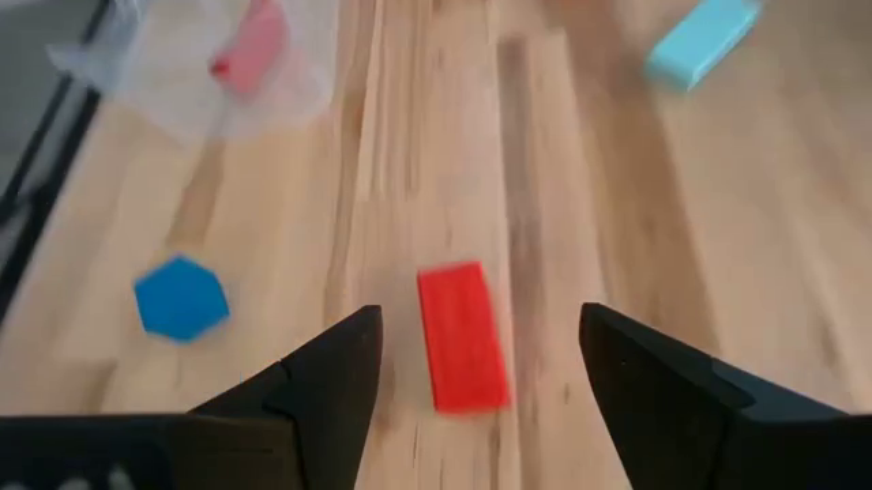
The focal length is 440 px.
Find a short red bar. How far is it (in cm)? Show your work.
Position in the image: (461, 335)
Opposite edges: (451, 265), (473, 411)
Apparent span = √((473 - 451)² + (411 - 265)²) = 148 px
True span ≈ 6.2 cm
Distance from the camera = focal length · true span / apparent span = 440 · 6.2 / 148 = 18.4 cm
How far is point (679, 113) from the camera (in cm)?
24.0
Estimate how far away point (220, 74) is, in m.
0.299
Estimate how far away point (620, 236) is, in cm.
21.8
